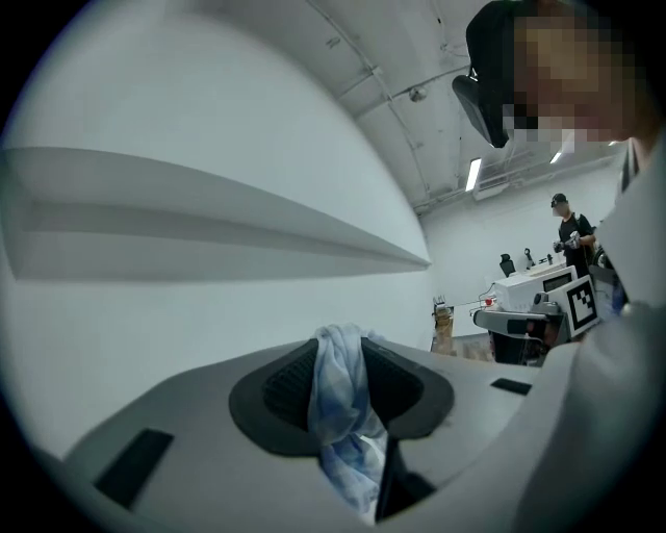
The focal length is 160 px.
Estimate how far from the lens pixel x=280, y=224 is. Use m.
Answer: 0.42 metres
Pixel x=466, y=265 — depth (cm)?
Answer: 344 centimetres
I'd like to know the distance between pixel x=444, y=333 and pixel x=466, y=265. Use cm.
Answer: 209 centimetres
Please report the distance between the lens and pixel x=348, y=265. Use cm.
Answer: 74 centimetres
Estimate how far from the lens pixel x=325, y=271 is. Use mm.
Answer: 594 millimetres
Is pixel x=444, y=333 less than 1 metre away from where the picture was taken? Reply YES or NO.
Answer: NO
